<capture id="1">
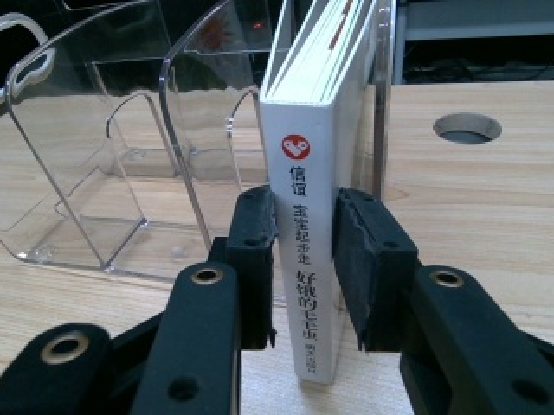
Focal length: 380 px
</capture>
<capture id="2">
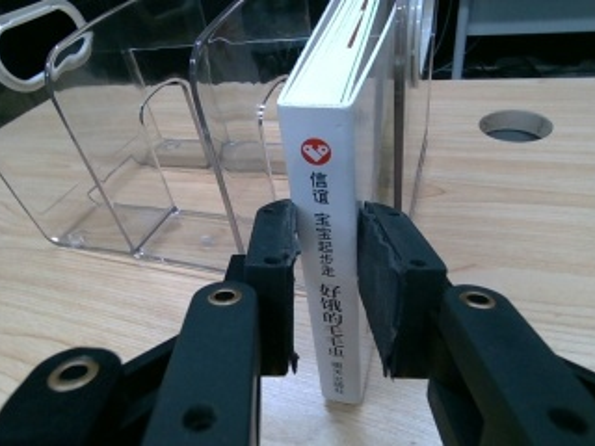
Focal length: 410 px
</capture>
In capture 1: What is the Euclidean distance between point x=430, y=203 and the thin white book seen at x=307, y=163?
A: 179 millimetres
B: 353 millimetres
A
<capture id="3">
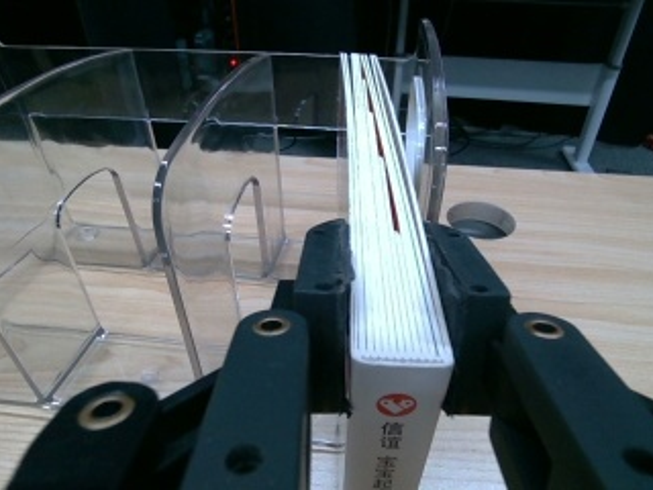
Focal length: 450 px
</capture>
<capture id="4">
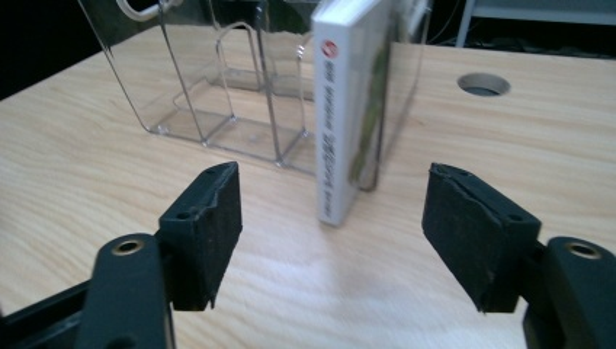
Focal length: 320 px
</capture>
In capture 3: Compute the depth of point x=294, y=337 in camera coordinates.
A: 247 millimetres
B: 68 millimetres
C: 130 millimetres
B
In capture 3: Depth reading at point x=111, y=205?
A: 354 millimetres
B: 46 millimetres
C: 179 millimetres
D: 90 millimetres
A
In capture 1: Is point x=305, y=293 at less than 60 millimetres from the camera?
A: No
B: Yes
A
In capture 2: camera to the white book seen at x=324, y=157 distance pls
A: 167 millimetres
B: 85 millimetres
B
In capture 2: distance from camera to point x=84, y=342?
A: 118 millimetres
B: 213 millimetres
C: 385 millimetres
B
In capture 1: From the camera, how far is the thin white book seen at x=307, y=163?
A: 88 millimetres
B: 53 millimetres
A
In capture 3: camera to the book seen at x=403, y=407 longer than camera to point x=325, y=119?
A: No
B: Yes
A
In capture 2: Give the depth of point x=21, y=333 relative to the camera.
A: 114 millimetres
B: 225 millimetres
B
